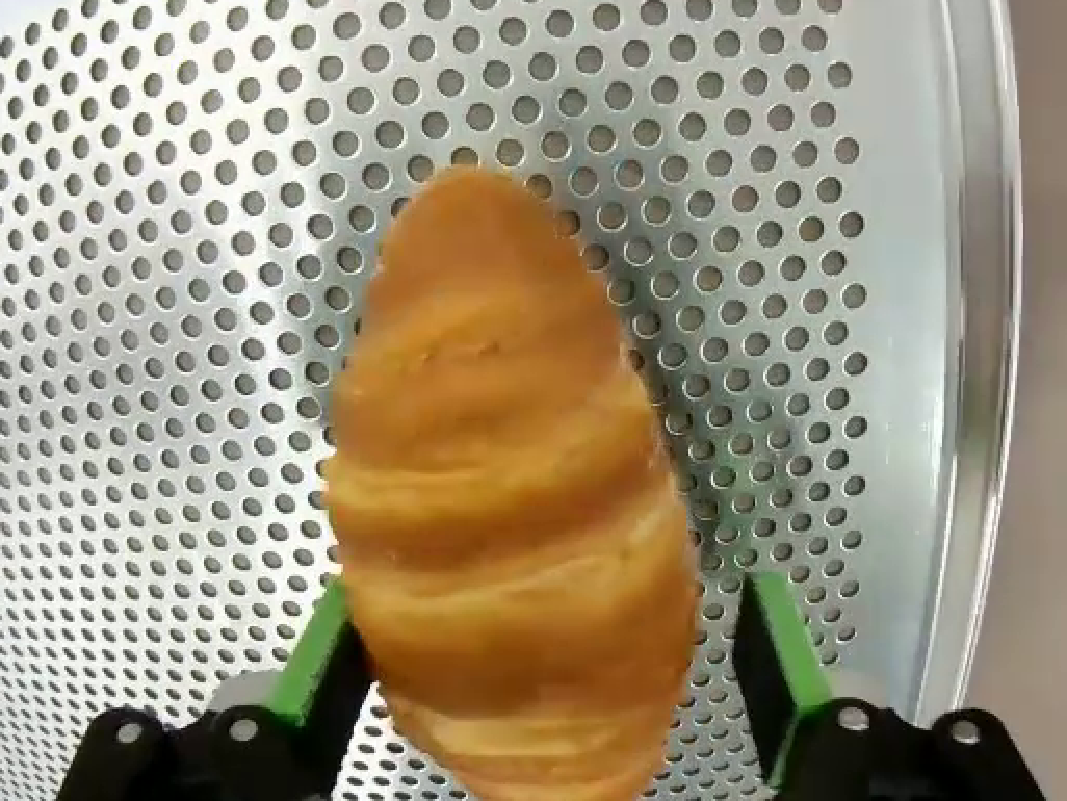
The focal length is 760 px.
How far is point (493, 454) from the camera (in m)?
0.108
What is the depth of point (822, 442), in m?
0.147
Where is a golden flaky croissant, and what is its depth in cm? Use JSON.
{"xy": [508, 519], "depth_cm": 10.8}
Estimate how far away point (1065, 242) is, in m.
0.132
